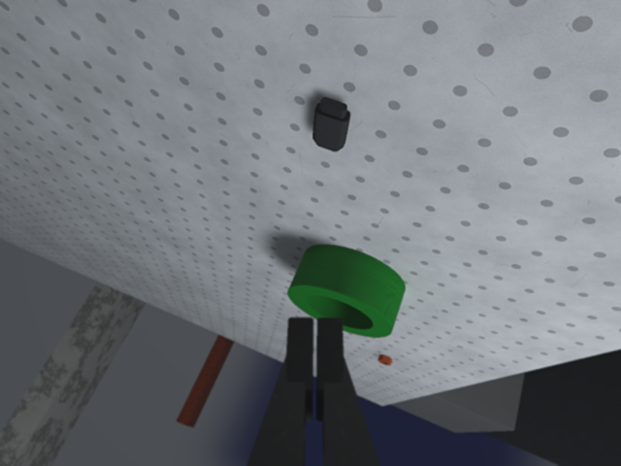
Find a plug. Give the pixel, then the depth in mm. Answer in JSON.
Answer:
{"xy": [331, 124], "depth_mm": 290}

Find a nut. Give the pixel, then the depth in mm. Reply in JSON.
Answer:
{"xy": [384, 359], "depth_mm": 728}

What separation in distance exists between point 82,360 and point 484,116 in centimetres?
189.9

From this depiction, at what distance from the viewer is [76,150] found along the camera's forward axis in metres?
0.507

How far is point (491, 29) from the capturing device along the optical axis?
8.26 inches

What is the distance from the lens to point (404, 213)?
36.5 centimetres

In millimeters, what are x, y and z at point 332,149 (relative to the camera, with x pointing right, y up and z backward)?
(15, 57, -312)

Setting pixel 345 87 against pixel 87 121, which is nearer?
pixel 345 87

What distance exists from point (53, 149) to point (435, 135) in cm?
44.6

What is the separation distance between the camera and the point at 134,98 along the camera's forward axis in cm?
37.2

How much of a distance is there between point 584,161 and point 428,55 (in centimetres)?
10.5

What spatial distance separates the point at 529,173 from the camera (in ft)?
0.909

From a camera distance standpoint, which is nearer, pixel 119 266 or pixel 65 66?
pixel 65 66

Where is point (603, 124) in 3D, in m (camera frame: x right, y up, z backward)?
(0.145, 0.054, -0.230)

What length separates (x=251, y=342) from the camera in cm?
106.3

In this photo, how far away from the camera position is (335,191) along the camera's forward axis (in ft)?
1.237

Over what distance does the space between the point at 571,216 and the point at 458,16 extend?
0.158 metres

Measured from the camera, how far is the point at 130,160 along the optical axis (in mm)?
475

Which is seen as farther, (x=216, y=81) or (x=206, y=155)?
(x=206, y=155)
